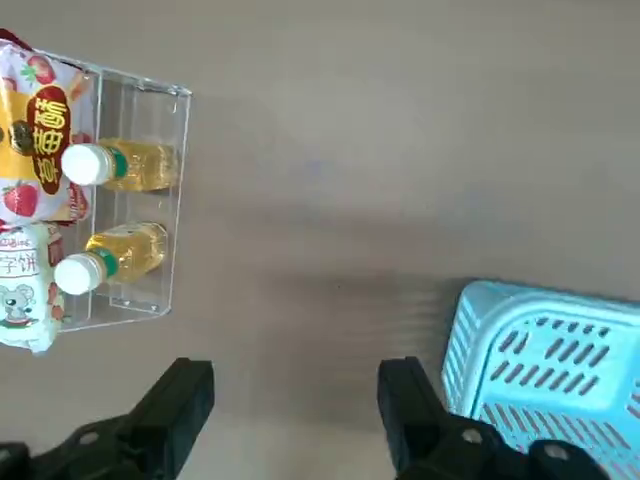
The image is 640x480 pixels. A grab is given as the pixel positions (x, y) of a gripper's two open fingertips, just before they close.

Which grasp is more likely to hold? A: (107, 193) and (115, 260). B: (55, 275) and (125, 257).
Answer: B

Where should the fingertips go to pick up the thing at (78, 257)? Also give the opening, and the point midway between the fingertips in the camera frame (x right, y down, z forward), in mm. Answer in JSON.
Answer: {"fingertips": [[82, 230], [97, 304]], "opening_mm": 84, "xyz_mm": [-255, 26, 420]}

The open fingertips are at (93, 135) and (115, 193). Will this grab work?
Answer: Yes

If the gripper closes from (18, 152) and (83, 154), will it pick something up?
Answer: No

